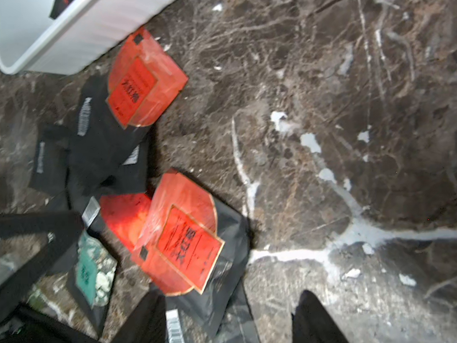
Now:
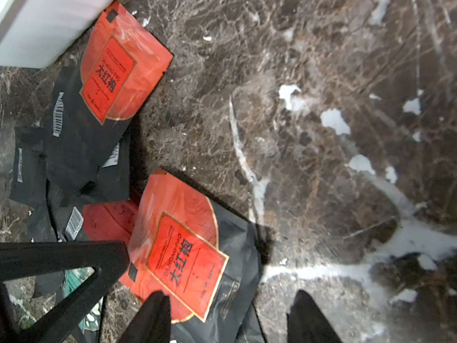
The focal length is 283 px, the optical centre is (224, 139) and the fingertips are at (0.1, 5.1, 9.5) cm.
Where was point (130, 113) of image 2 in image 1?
[150, 121]
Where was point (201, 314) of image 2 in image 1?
[199, 287]
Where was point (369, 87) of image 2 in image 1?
[335, 119]
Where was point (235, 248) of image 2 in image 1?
[230, 235]
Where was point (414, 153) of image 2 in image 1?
[363, 170]
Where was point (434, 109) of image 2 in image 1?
[378, 140]
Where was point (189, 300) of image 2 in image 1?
[190, 275]
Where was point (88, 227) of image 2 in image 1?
[106, 215]
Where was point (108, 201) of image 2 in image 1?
[125, 193]
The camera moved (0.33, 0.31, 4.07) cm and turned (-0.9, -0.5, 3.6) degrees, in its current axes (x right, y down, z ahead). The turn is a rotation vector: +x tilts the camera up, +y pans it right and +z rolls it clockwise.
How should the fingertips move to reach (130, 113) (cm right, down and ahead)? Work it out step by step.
Same point in image 1: (150, 121)
Lens distortion: small
With the camera's turn undone = (150, 121) rotated by (0.9, 0.5, -3.6) degrees = (151, 121)
Disparity in x = 151 - 130 = 21 px
Pixels from centre = 151 - 224 = -73 px
Depth = (focal length * move right - pixels from centre * move ahead) / disparity = (283 * 0.33 - (-73) * 4.07) / 21 = (93.39 - (-297.11)) / 21 = 390.5 / 21 = 18.6 cm
Right of the camera = (x - centre x) * depth / focal length = (130 - 224) * 18.6 / 283 = -6.2 cm
Down from the camera = (y - centre y) * depth / focal length = (113 - 139) * 18.6 / 283 = -1.7 cm
From the fingertips = (right, down, depth) - fingertips = (-6.2, -1.7, 18.6) - (0.1, 5.1, 9.5) = (-6.3, -6.8, 9.1) cm
Between the fingers? no
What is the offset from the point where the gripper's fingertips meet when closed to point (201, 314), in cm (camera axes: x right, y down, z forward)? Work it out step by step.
Same point in image 1: (199, 287)
Lens distortion: small
With the camera's turn undone = (199, 287) rotated by (0.9, 0.5, -3.6) degrees = (211, 282)
Disparity in y = 282 - 314 = -32 px
Pixels from centre = 282 - 139 = 143 px
Depth = (focal length * move down - pixels from centre * move ahead) / disparity = (283 * 0.31 - 143 * 4.07) / (-32) = (87.73 - 582.01) / (-32) = -494.28 / (-32) = 15.4 cm
Right of the camera: about -1.3 cm
Down from the camera: about 8.9 cm
From the fingertips = (right, down, depth) - fingertips = (-1.3, 8.9, 15.4) - (0.1, 5.1, 9.5) = (-1.4, 3.8, 5.9) cm
Between the fingers? no
